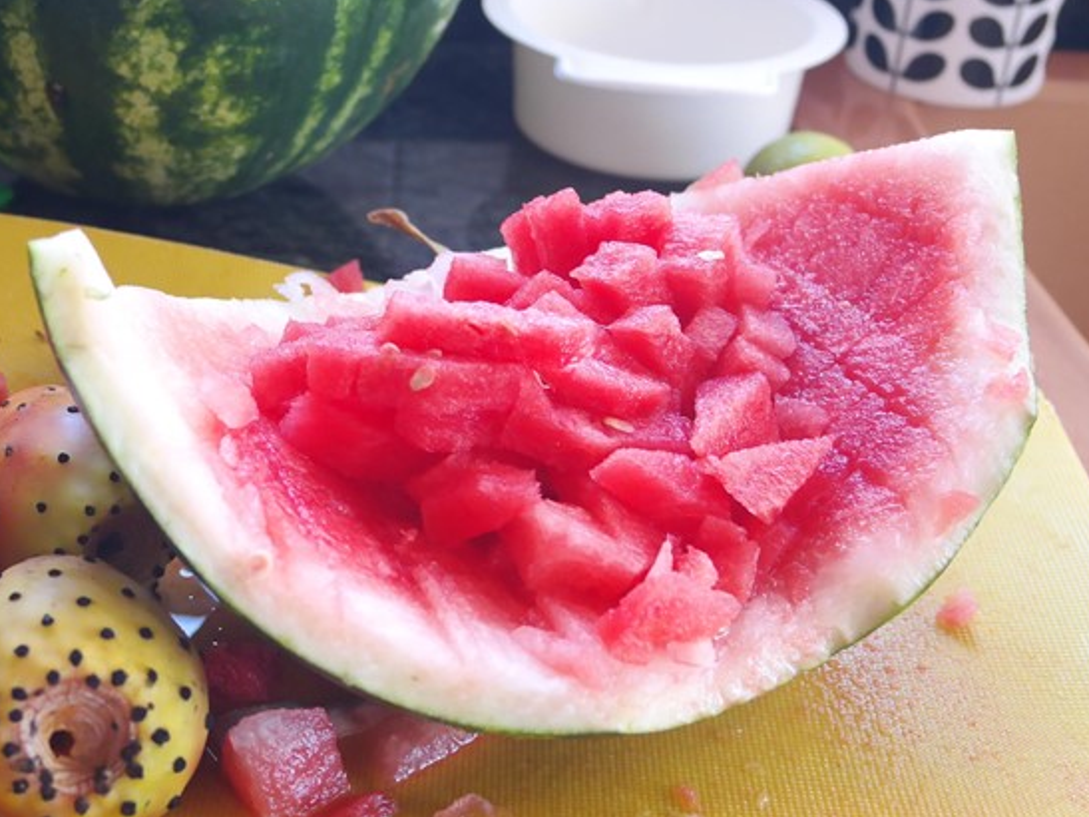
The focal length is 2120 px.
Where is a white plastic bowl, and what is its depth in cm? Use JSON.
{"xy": [657, 60], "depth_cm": 89.4}
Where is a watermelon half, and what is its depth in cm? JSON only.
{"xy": [592, 435], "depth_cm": 53.9}
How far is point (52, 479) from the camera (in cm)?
54.7
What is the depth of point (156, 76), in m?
0.696
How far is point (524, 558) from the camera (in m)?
0.532
